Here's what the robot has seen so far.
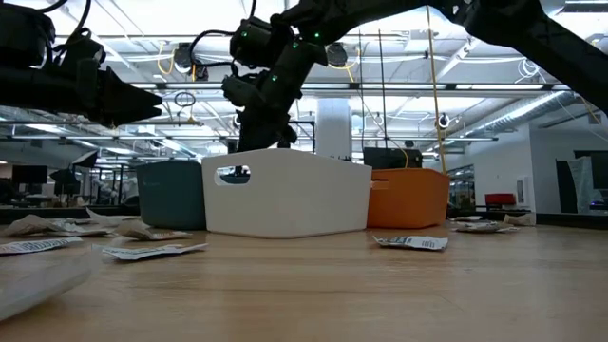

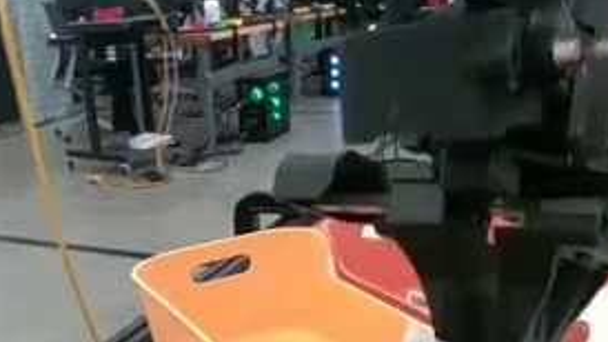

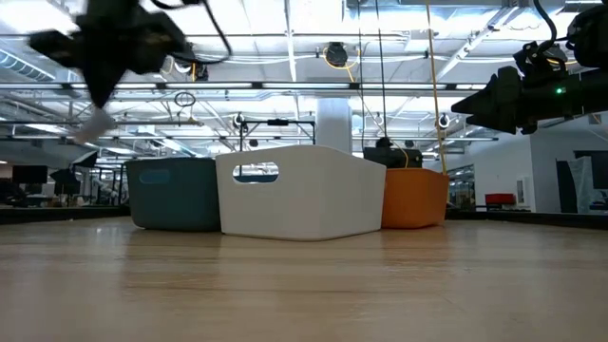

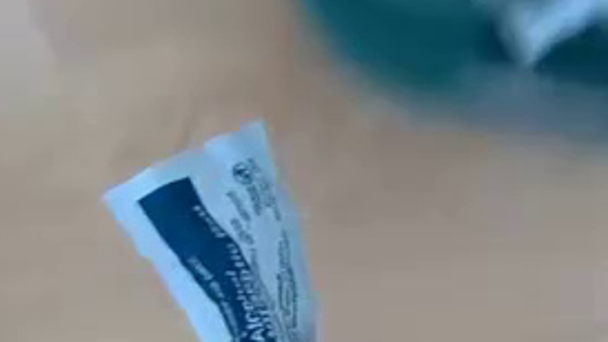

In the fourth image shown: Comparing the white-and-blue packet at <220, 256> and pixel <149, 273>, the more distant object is pixel <149, 273>.
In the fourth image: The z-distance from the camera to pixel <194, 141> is 0.2 meters.
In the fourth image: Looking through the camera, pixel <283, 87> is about 0.2 meters away.
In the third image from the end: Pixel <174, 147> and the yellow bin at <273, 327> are 3.5 meters apart.
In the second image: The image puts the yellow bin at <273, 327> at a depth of 0.5 meters.
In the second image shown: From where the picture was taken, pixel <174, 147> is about 3.9 meters away.
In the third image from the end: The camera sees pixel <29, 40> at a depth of 4.1 meters.
